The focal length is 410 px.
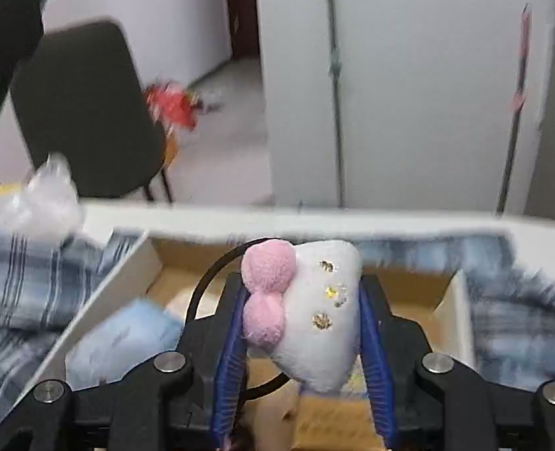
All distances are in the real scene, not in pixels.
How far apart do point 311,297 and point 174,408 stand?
46 millimetres

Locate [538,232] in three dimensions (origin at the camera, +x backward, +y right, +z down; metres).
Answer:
(-0.350, 0.260, 0.013)

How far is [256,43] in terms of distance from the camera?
12.513 ft

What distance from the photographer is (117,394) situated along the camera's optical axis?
0.237 feet

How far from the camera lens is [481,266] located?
12.48 inches

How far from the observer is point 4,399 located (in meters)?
0.232

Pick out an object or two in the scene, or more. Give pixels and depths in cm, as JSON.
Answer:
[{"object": "pink bow", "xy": [308, 308], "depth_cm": 10.3}, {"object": "yellow packet", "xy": [341, 428], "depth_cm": 18.1}, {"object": "light blue tissue pack", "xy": [122, 341], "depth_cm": 22.9}, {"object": "plastic bag", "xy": [52, 195], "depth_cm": 40.6}, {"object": "open cardboard box", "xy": [460, 308], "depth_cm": 23.3}]

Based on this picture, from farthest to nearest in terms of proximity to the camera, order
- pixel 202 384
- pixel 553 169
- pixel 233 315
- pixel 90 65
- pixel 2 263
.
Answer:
pixel 553 169 → pixel 90 65 → pixel 2 263 → pixel 233 315 → pixel 202 384

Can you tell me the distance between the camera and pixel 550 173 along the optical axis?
3.431 ft

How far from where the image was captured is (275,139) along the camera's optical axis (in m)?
1.416

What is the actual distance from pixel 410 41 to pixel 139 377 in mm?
1251

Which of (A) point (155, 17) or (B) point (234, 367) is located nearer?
(B) point (234, 367)

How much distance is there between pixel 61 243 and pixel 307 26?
3.518ft

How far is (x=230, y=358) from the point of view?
88 millimetres

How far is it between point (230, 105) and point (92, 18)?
48.43 inches

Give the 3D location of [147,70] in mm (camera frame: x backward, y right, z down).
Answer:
(-2676, -949, -1089)

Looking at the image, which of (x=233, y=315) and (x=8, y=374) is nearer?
(x=233, y=315)

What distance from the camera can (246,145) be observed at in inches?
93.00
